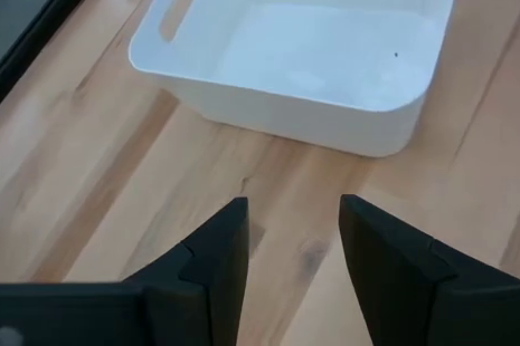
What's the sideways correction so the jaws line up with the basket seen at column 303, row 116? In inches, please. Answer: 0.7 inches right.
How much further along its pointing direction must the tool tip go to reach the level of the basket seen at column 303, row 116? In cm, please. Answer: 12.5 centimeters.
